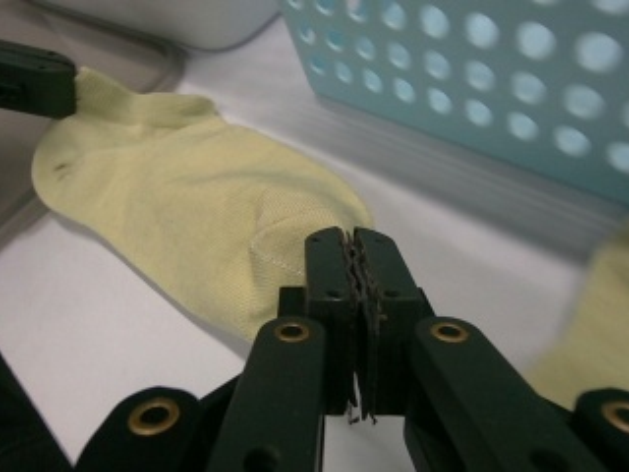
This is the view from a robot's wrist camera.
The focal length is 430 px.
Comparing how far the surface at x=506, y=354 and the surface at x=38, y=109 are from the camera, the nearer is the surface at x=506, y=354.
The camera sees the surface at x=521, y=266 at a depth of one hundred thirty-four millimetres.
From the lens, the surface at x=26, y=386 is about one hundred fifty-nine millimetres away.
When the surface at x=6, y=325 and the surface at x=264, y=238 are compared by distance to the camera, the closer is the surface at x=264, y=238.
